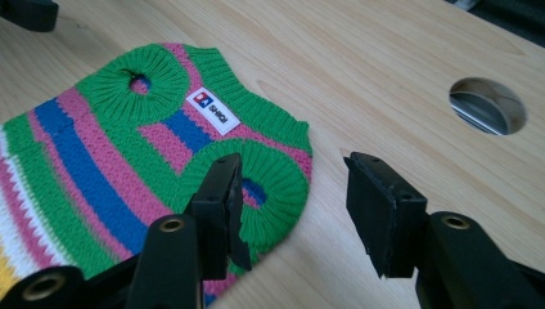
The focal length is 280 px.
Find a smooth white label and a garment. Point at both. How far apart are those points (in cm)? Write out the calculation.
Smooth white label: at (203, 99), depth: about 17.9 cm
Garment: at (108, 152), depth: about 16.3 cm
Gap across the image: about 6.2 cm
Depth gap = 17.9 - 16.3 = 1.6 cm
Distance = sqrt(gap across the image^2 + depth gap^2) = sqrt(6.2^2 + 1.6^2) = 6.4 cm
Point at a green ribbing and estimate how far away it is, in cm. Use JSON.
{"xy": [256, 111], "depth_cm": 17.7}
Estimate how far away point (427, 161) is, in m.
0.169
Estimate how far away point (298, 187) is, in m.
0.154
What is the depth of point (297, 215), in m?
0.148
